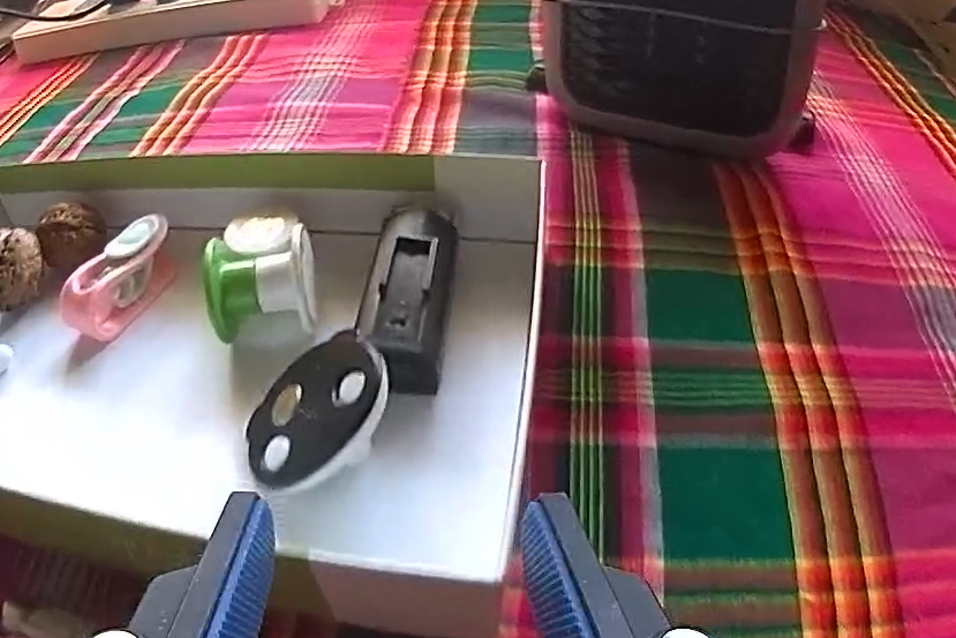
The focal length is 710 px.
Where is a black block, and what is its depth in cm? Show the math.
Pixel: (409, 299)
Opposite edges: (365, 293), (450, 306)
Apparent size = √((450 - 365)² + (306 - 293)²) = 86 px
Actual size ≈ 2.5 cm
Distance from the camera = focal length · actual size / apparent size = 710 · 2.5 / 86 = 20.6 cm
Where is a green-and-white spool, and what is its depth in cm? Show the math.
Pixel: (260, 282)
Opposite edges: (202, 283), (314, 273)
Apparent size = √((314 - 202)² + (283 - 273)²) = 112 px
Actual size ≈ 3.3 cm
Distance from the camera = focal length · actual size / apparent size = 710 · 3.3 / 112 = 20.9 cm
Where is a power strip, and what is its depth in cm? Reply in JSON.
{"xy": [179, 5], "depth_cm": 43.2}
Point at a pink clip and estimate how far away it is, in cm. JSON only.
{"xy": [115, 282], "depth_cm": 22.4}
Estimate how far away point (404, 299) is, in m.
0.20
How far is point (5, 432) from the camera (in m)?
0.21
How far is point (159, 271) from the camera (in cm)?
25.3
